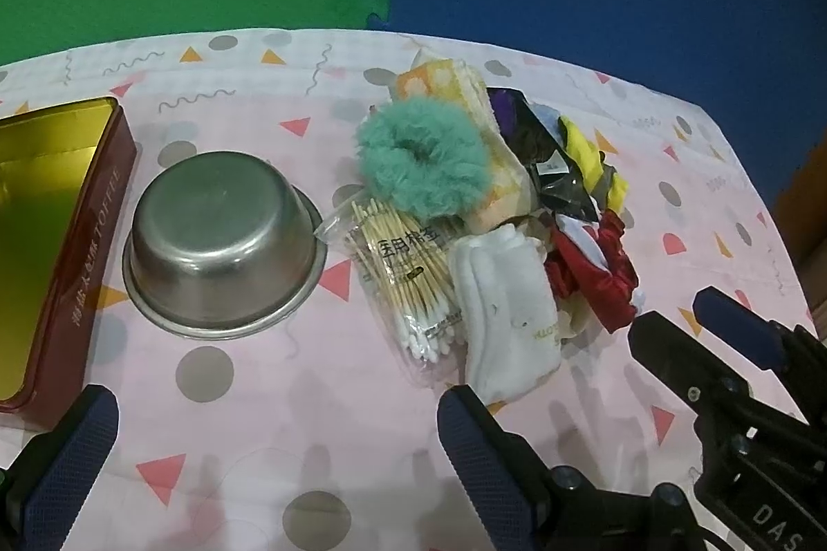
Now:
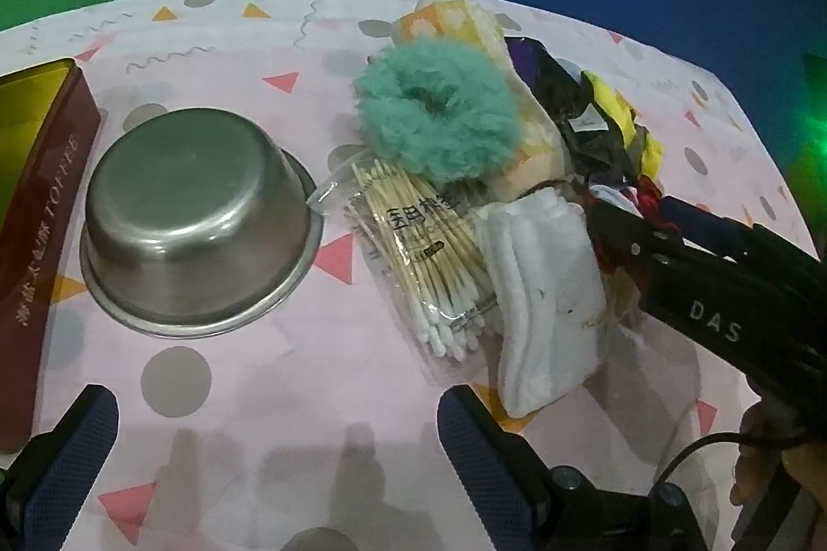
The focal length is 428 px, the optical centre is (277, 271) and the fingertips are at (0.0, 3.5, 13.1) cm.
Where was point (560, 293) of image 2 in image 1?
[514, 309]
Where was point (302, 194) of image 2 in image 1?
[310, 227]
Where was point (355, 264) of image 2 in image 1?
[351, 284]
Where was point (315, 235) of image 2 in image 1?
[320, 260]
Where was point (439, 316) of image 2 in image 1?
[416, 326]
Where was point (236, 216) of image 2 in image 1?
[257, 243]
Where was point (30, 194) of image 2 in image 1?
[83, 217]
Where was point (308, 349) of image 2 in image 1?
[310, 352]
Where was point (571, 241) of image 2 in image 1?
[524, 269]
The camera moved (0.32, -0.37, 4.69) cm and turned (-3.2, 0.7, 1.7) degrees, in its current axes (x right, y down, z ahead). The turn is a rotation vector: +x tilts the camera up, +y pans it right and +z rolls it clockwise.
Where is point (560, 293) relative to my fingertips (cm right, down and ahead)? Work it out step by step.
In image 1: (514, 309)
Lens distortion: too large to triangulate
Depth by eye ≈ 14.5 cm
Right of the camera ≈ 11.4 cm
Down from the camera ≈ 0.9 cm
From the fingertips = (right, down, depth) - fingertips = (11.4, 0.9, 14.5) - (0.0, 3.5, 13.1) = (11.4, -2.6, 1.4) cm
Is that point where the fingertips would close? no
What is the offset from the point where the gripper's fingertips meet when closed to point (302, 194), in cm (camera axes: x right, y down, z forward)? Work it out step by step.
In image 1: (310, 227)
Lens distortion: small
Without the rotation = (310, 227) rotated by (3.2, -0.7, -1.7) degrees = (303, 202)
Parallax in y = 202 - 194 = 8 px, too small to triangulate
Depth by eye ≈ 20.8 cm
Right of the camera = (x - centre x) * depth / focal length = (302 - 277) * 20.8 / 428 = 1.2 cm
Down from the camera = (y - centre y) * depth / focal length = (194 - 271) * 20.8 / 428 = -3.7 cm
From the fingertips = (right, down, depth) - fingertips = (1.2, -3.7, 20.8) - (0.0, 3.5, 13.1) = (1.2, -7.2, 7.7) cm
Is that point where the fingertips would close? no
